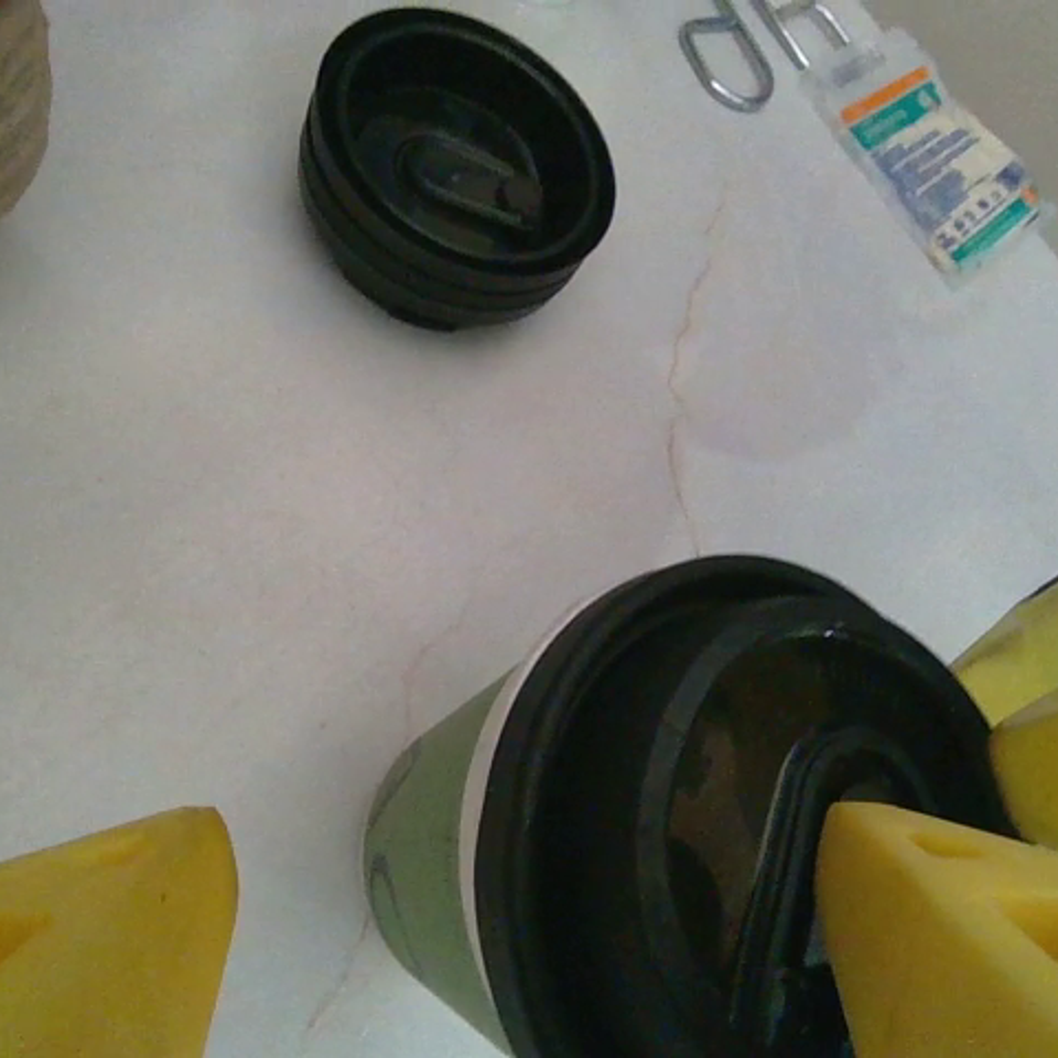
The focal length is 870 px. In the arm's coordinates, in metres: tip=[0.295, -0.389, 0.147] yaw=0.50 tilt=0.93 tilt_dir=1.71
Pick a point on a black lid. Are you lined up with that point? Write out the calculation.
Black lid: at (677, 761)
Spot straight below the gripper: (473, 855)
Offset right in the image ≈ 0.019 m
Offset up in the image ≈ 0.010 m
Image right, in the arm's axes = (cos(yaw), sin(yaw)) = (cos(0.50), sin(0.50)) = (0.878, 0.479)
Image up, in the arm's axes = (-sin(yaw), cos(yaw)) = (-0.479, 0.878)
Move = offset right × image right + offset up × image up = 0.019 × (0.878, 0.479) + 0.010 × (-0.479, 0.878) = (0.012, 0.018) m
New position = tip + move = (0.295, -0.389) + (0.012, 0.018) = (0.307, -0.371) m
Distance to move = √(0.012² + 0.018²) = 0.022 m
Lined up (within 0.02 m)? 0.022 ≥ 0.02, so no
